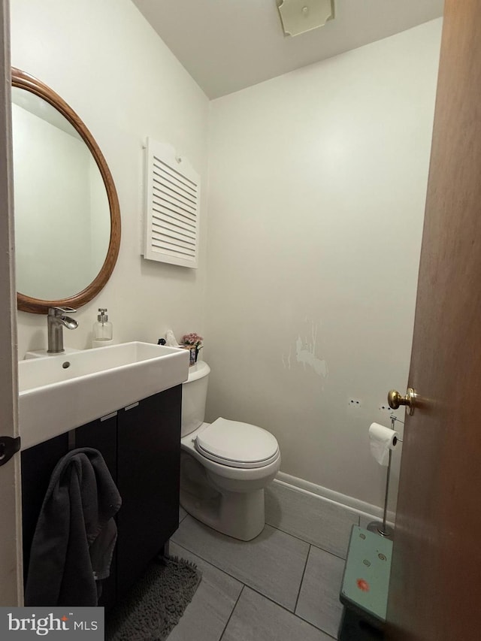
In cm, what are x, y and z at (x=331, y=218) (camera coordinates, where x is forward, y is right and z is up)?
(144, 51, 57)

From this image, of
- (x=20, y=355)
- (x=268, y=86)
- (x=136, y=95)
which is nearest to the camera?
(x=20, y=355)

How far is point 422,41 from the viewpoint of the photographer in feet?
3.96

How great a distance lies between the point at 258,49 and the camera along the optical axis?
137 cm

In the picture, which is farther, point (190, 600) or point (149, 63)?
point (149, 63)

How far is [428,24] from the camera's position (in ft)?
3.92

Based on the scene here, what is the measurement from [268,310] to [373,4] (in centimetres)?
149

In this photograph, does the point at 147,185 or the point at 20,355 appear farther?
the point at 147,185

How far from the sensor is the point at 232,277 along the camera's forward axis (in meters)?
1.73

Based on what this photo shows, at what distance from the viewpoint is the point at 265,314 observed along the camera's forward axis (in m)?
1.64

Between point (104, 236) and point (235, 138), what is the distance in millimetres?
1111

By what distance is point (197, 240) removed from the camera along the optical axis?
1646mm

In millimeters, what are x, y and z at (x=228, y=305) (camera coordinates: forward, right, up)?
(1759, -85, 103)

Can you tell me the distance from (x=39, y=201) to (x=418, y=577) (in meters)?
1.50

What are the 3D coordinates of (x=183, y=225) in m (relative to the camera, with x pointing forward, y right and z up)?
(1.52, -0.34, 0.56)

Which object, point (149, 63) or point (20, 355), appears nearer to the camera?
point (20, 355)

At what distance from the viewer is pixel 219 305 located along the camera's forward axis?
179 centimetres

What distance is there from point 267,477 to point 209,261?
1.34 m

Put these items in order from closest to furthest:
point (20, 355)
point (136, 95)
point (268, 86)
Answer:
point (20, 355)
point (136, 95)
point (268, 86)

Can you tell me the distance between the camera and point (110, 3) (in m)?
1.09

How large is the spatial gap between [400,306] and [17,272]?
1.63m

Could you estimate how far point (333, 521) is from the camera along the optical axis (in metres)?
1.40

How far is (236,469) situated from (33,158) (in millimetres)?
1451
